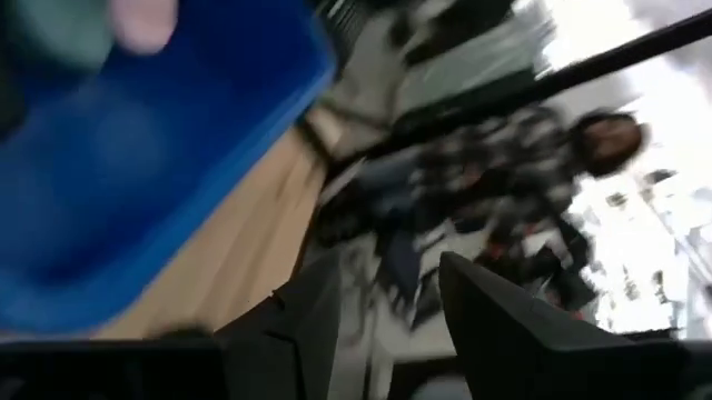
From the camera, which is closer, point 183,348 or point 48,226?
point 183,348

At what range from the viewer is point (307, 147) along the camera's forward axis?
2.517ft

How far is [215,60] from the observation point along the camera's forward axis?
0.568 m

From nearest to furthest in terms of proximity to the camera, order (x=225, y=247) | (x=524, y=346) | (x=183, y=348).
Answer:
(x=183, y=348)
(x=524, y=346)
(x=225, y=247)

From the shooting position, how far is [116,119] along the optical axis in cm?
42.0

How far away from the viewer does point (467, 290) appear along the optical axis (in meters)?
0.083

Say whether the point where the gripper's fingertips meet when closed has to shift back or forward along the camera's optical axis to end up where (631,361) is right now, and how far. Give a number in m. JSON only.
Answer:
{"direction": "back", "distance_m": 0.069}

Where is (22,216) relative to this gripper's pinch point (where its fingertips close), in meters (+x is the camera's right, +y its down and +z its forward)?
(-0.315, -0.007, 0.213)

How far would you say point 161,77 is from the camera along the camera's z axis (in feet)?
1.605

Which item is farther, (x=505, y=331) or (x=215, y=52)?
(x=215, y=52)

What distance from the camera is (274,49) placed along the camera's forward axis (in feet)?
1.800

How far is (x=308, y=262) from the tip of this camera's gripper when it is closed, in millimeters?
571

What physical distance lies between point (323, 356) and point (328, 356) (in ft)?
0.045

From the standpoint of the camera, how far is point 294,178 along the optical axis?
69.5 centimetres

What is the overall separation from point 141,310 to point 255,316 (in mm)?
406

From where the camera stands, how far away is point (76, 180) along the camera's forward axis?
14.43 inches

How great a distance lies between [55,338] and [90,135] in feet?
0.938

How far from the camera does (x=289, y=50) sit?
548mm

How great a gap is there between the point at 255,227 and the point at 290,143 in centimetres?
21.6

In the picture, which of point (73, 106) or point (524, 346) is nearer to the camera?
point (524, 346)

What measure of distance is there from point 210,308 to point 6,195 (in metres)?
0.240

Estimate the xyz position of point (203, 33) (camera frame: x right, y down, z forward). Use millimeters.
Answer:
(-238, -259, 544)

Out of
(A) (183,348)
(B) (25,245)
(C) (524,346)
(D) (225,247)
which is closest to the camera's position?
(A) (183,348)

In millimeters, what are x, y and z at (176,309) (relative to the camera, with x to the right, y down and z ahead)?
(-218, 127, 426)

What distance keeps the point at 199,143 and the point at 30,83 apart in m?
0.192

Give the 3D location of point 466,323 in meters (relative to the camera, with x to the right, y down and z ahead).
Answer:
(0.025, 0.029, 0.085)

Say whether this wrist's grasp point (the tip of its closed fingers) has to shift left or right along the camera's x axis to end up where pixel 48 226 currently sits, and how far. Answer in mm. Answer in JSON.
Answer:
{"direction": "left", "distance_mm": 304}
